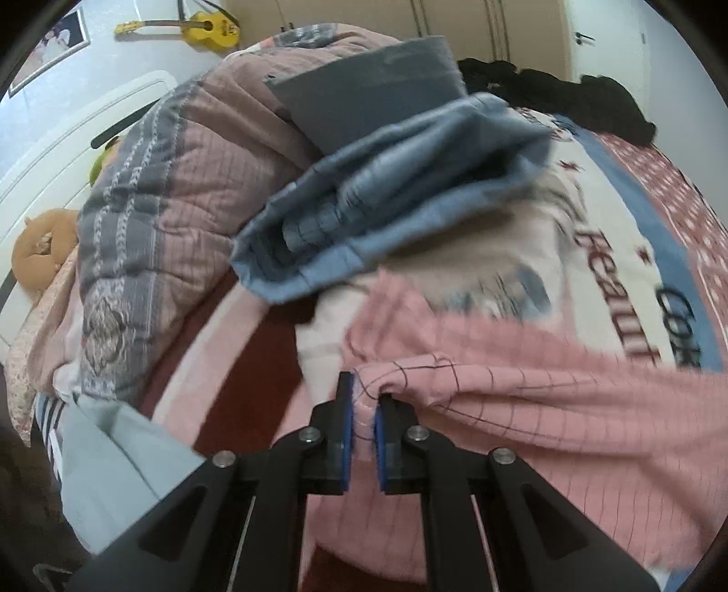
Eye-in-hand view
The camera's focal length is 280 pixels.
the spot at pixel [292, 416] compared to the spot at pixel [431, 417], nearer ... the spot at pixel [431, 417]
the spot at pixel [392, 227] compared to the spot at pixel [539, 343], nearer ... the spot at pixel [539, 343]
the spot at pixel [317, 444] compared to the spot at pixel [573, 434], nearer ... the spot at pixel [317, 444]
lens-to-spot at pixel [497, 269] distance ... 159 mm
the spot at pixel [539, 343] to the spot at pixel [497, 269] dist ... 53 mm
